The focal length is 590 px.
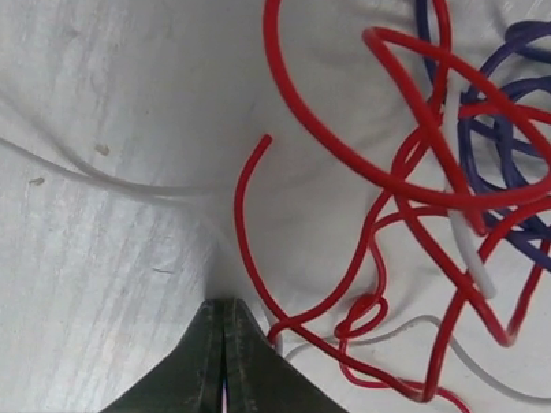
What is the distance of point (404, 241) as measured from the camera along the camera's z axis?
136 millimetres

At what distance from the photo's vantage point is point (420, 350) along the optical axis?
161mm

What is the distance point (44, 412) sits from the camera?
17.0 centimetres

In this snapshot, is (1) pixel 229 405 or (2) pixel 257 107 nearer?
(1) pixel 229 405

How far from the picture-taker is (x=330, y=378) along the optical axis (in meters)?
0.166

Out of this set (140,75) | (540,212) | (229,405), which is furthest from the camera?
(540,212)

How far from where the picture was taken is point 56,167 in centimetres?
11.7

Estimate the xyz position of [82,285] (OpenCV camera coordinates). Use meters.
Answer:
(-0.047, 0.019, 0.138)

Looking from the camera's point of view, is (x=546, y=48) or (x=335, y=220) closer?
(x=546, y=48)

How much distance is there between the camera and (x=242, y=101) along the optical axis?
0.111m

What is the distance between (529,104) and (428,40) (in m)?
0.024

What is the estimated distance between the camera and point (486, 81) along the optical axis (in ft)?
0.347

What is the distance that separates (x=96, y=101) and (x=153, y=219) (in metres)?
0.030

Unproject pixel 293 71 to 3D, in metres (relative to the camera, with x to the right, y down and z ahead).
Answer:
(0.003, -0.024, 0.108)

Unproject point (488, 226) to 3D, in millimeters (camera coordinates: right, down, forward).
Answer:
(45, 4, 130)

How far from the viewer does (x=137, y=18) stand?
0.100 meters

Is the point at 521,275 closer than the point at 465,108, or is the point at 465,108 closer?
the point at 465,108

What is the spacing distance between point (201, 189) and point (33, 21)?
4.5 cm

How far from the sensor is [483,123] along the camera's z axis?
0.115 metres

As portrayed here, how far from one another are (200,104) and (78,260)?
5.0 cm

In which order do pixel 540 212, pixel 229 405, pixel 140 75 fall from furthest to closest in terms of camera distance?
1. pixel 540 212
2. pixel 140 75
3. pixel 229 405

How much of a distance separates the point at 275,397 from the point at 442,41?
66 mm
